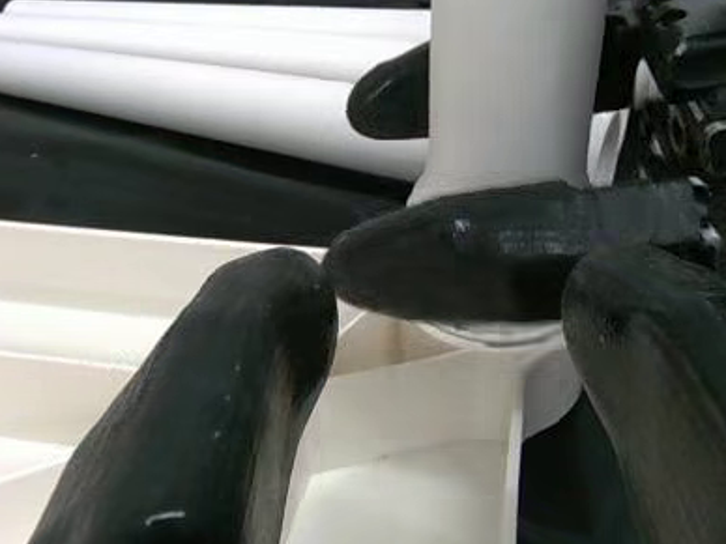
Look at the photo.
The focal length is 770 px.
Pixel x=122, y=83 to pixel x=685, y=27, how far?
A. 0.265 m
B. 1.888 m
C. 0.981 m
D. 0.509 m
A
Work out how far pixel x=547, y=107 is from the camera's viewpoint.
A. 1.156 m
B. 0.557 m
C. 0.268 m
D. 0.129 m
D
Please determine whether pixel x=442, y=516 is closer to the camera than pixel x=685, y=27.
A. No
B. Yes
A
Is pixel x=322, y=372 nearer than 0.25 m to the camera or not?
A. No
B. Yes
B
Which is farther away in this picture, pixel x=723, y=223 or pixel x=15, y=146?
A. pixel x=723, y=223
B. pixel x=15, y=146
B
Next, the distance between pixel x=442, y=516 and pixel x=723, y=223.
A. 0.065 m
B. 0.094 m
B
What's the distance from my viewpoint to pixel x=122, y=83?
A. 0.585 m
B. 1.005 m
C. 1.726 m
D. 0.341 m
D
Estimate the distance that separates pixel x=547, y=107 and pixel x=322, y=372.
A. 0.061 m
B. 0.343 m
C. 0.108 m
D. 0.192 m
A
